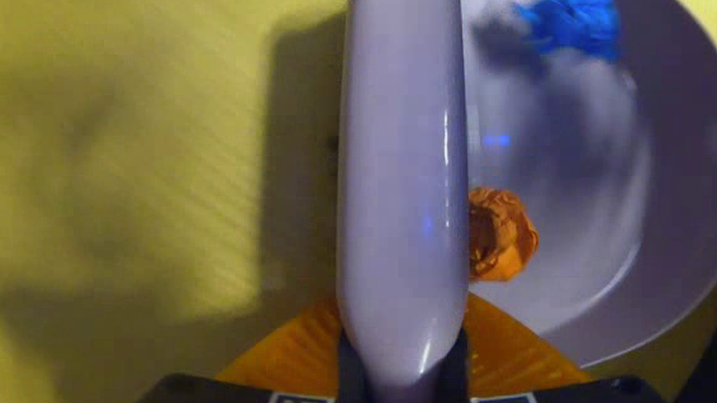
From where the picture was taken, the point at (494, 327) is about 5 inches away.
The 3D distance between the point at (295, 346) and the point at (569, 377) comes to 3 inches.
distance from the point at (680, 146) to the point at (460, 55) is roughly 6 inches
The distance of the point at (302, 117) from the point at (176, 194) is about 2 inches.
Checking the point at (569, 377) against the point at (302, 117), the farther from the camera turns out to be the point at (302, 117).
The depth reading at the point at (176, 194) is 5 inches.
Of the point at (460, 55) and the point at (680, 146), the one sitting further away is the point at (680, 146).
